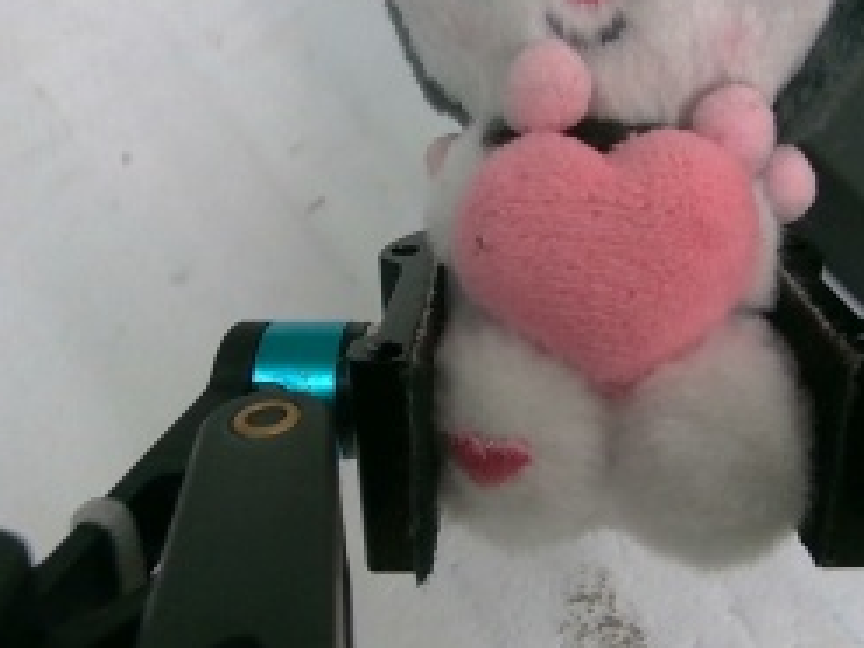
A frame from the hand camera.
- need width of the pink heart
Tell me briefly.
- 1.2in wide.
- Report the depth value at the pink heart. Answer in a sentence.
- I'd say 2.9in.
